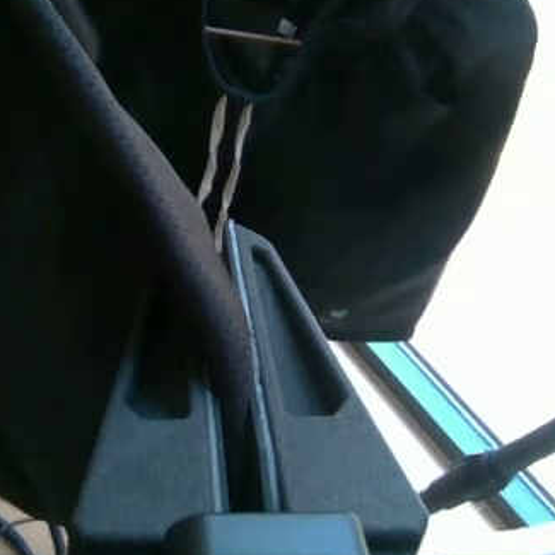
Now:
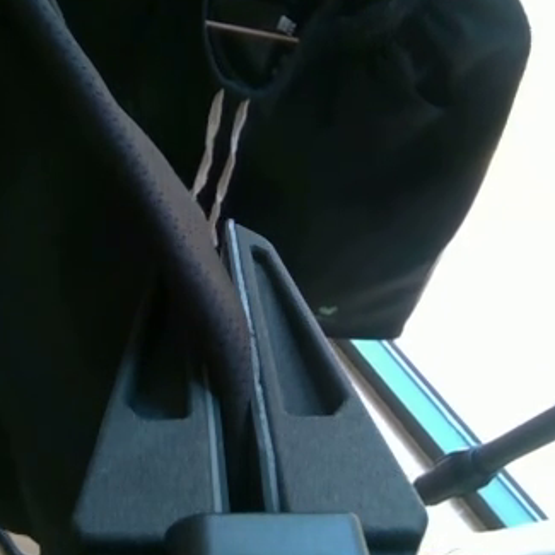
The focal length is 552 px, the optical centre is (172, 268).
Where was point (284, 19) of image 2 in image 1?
[284, 22]
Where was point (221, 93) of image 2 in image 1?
[223, 99]
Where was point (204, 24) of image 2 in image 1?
[203, 31]
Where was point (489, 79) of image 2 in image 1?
[495, 76]
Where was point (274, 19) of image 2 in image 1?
[274, 23]
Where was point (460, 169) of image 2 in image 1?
[468, 168]
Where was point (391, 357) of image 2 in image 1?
[409, 359]
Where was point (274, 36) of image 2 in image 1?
[275, 40]
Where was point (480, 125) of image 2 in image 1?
[488, 122]
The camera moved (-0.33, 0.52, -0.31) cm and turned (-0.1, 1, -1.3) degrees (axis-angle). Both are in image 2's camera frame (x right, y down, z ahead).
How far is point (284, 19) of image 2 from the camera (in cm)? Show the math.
In image 1: (284, 22)
Lens distortion: small
With the camera's turn undone = (284, 22) rotated by (0.1, -1, 1.3) degrees = (280, 24)
Disparity in y = 24 − 19 = 5 px, too small to triangulate
Depth by eye ≈ 44.6 cm
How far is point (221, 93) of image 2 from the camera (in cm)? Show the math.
In image 1: (223, 99)
Lens distortion: small
With the camera's turn undone = (223, 99) rotated by (0.1, -1, 1.3) degrees = (217, 99)
Disparity in y = 99 − 93 = 6 px, too small to triangulate
Depth by eye ≈ 45.9 cm
